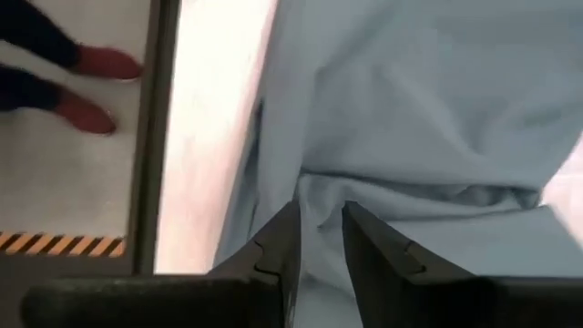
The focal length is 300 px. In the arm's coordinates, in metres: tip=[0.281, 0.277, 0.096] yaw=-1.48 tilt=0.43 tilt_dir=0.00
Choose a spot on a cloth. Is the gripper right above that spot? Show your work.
Cloth: at (417, 122)
Going straight down, the gripper lands at: (302, 200)
Offset right in the image ≈ 0.081 m
Offset up in the image ≈ 0.055 m
Image right, in the arm's axes = (cos(yaw), sin(yaw)) = (cos(-1.48), sin(-1.48)) = (0.091, -0.996)
Image up, in the arm's axes = (-sin(yaw), cos(yaw)) = (0.996, 0.091)
Move = offset right × image right + offset up × image up = 0.081 × (0.091, -0.996) + 0.055 × (0.996, 0.091) = (0.062, -0.076) m
Target = tip + move = (0.281, 0.277) + (0.062, -0.076) = (0.343, 0.201) m
Distance to move = √(0.062² + (-0.076)²) = 0.098 m
Lined up (within 0.02 m)? 0.098 ≥ 0.02, so no
